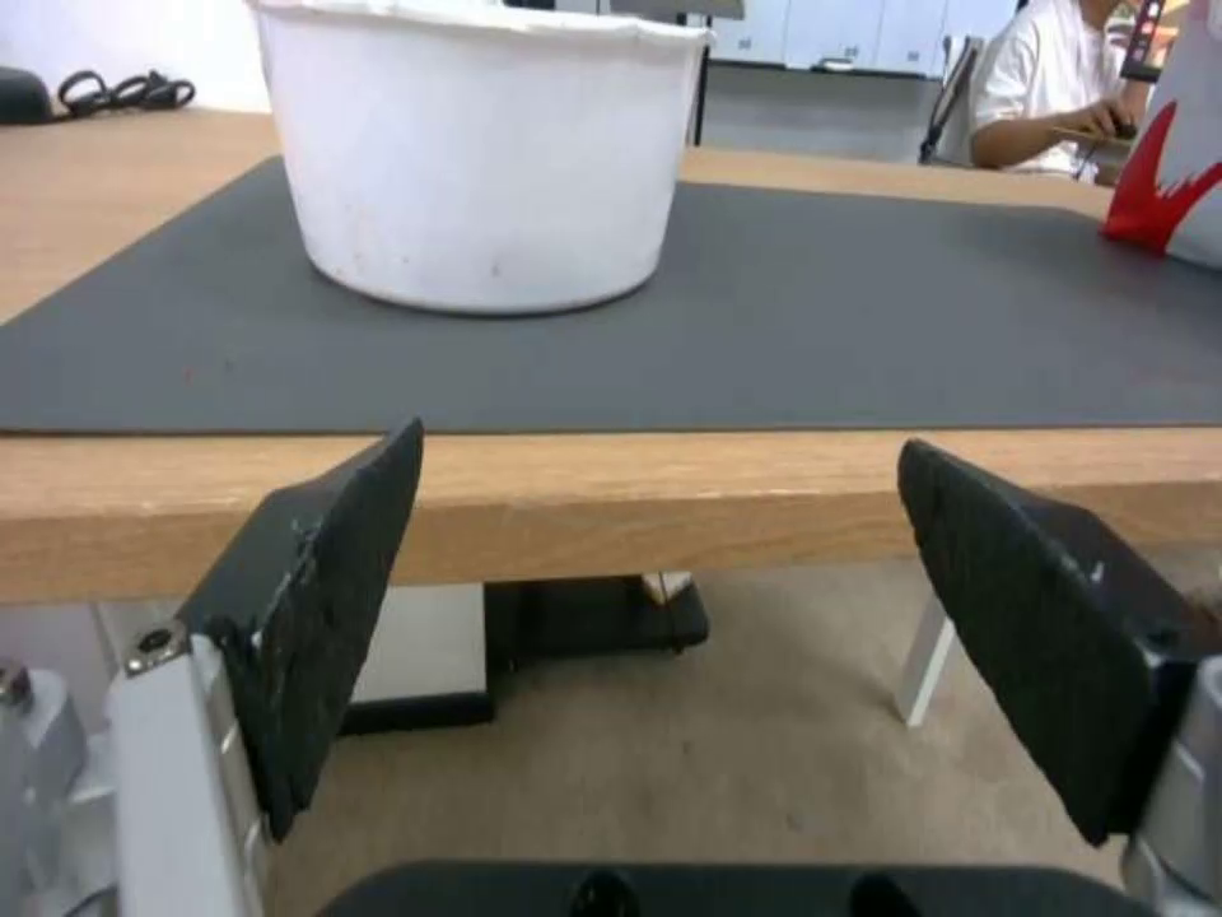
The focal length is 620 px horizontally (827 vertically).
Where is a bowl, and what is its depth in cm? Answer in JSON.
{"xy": [479, 154], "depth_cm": 25.1}
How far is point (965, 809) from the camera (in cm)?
107.8
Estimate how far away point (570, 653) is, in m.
1.230
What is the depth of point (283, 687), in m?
0.081
